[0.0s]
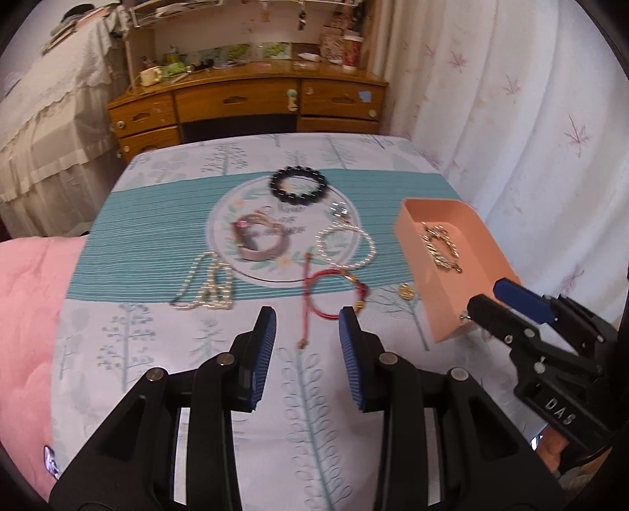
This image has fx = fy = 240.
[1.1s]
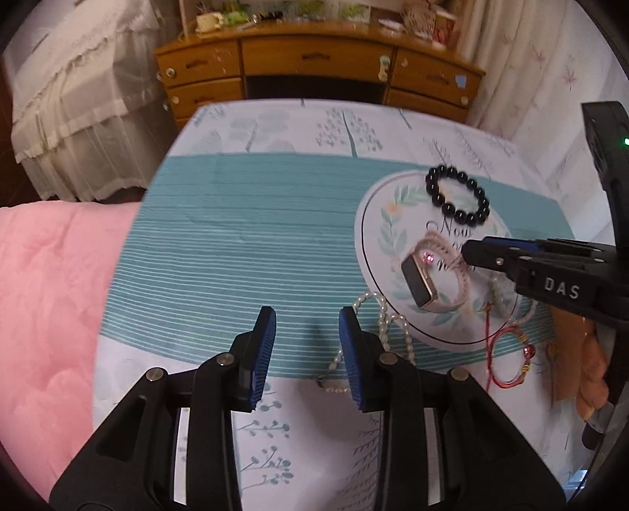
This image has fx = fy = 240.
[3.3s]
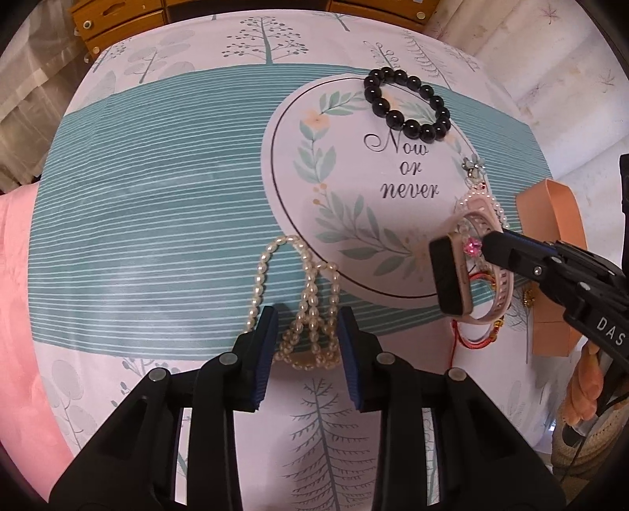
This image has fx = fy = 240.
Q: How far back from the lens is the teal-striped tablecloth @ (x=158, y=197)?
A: 13.5 cm
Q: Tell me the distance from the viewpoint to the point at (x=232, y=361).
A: 7.6 cm
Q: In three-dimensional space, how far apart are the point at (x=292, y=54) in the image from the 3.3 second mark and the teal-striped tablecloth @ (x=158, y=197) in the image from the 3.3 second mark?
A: 18.1 cm
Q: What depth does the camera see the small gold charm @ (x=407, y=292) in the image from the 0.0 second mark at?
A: 25.9 cm
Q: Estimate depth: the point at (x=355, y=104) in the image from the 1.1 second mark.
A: 34.5 cm
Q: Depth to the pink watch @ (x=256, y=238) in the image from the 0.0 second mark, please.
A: 30.0 cm
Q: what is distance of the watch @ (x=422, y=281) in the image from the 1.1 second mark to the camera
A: 16.8 cm
